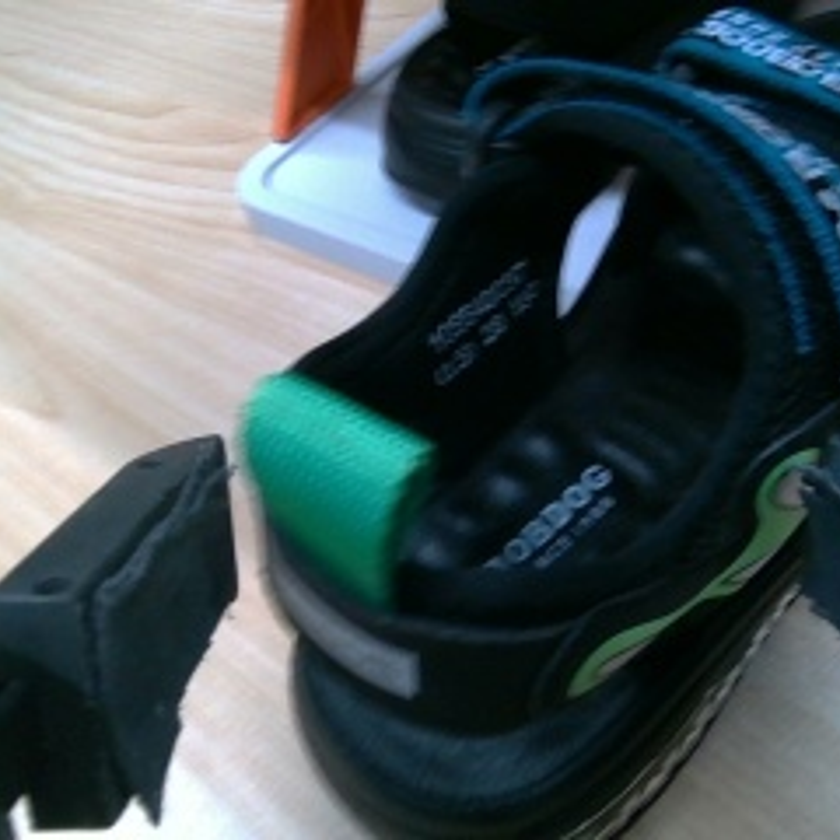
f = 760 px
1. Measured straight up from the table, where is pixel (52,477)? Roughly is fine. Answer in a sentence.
Its height is 0 inches.
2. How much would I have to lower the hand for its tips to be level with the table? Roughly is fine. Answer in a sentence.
The drop is 2 inches.
